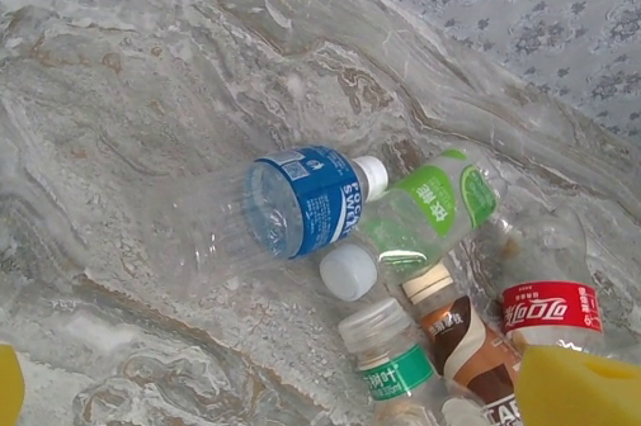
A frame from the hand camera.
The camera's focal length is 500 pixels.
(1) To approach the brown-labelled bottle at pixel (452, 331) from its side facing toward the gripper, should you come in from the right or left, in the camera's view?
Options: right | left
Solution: left
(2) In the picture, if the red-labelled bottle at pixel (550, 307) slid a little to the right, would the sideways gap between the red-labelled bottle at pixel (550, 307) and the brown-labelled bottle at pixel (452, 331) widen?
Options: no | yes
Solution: yes
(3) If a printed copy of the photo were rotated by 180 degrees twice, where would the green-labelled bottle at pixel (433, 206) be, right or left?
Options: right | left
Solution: right
